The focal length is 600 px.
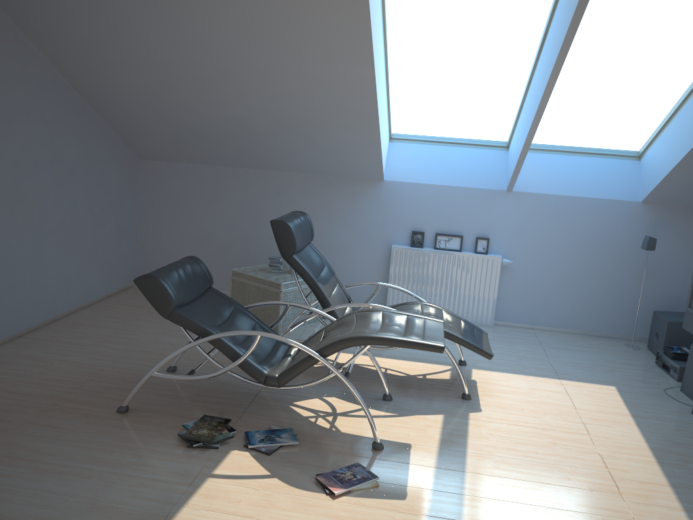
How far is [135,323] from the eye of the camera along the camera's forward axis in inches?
229

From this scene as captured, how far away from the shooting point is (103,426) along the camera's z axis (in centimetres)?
379

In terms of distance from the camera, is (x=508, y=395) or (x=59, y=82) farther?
(x=59, y=82)

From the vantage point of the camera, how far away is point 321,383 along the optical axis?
473 cm

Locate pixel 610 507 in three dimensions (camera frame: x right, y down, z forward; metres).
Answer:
(1.46, 1.37, 3.33)

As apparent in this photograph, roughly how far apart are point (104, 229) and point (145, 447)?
11.5 feet

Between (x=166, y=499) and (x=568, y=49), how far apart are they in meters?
3.83

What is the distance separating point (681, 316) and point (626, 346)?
0.61 meters

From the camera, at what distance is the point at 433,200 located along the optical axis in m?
6.61

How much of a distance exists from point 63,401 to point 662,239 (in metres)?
5.84

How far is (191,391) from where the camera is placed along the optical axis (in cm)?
440

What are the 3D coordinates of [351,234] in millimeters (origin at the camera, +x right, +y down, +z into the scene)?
(58, -288, 6814)

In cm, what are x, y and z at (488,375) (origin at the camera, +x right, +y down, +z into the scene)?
(122, 100, 518)

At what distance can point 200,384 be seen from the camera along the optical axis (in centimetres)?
455

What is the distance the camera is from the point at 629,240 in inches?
251

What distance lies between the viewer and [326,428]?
399cm

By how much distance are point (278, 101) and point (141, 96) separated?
4.40ft

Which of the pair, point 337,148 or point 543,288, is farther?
point 543,288

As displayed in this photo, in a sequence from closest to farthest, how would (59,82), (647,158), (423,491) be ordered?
(423,491)
(59,82)
(647,158)

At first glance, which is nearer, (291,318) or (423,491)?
(423,491)

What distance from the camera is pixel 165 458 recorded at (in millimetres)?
3486

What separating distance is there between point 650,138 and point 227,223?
184 inches

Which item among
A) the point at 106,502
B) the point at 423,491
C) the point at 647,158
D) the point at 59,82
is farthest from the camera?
the point at 647,158
